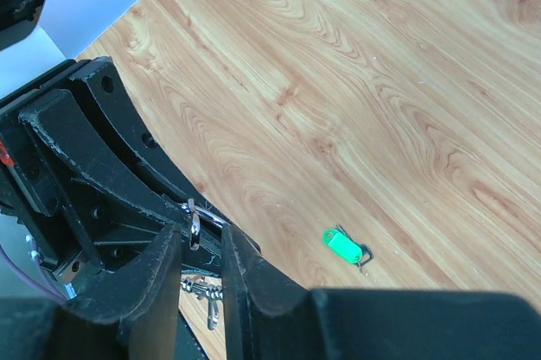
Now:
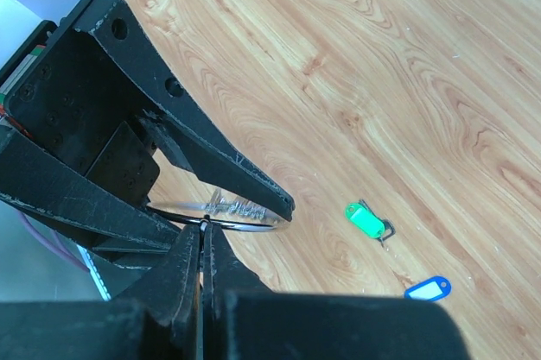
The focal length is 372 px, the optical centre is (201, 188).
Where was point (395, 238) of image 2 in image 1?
[373, 263]
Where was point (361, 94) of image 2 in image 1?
[333, 121]
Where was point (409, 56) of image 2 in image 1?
[377, 83]
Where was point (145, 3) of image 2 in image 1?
[128, 43]
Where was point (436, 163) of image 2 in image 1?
[410, 186]
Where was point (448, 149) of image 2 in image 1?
[420, 172]
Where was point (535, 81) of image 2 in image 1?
[499, 103]
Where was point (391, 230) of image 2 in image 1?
[369, 255]
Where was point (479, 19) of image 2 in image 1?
[441, 46]
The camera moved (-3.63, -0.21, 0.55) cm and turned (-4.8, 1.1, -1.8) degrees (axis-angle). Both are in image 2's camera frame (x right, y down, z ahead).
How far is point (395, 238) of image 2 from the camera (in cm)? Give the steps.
Same point in image 1: (373, 263)
Lens distortion: small
Without the rotation = (373, 263) rotated by (4.8, -1.1, 1.8) degrees = (360, 236)
Shift in x = 360 - 395 = -35 px
Pixels from centre = 360 - 201 = 159 px
Depth = (focal length × move right - pixels from centre × move ahead) / shift = (372 × (-3.63) - 159 × 0.55) / (-35) = (-1350.36 - 87.45) / (-35) = -1437.81 / (-35) = 41.1 cm
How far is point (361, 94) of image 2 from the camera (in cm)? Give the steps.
Same point in image 1: (333, 121)
Lens distortion: small
Without the rotation = (333, 121) rotated by (4.8, -1.1, 1.8) degrees = (330, 93)
Shift in x = 330 - 361 = -31 px
Pixels from centre = 330 - 201 = 129 px
Depth = (focal length × move right - pixels from centre × move ahead) / shift = (372 × (-3.63) - 129 × 0.55) / (-31) = (-1350.36 - 70.95) / (-31) = -1421.31 / (-31) = 45.8 cm
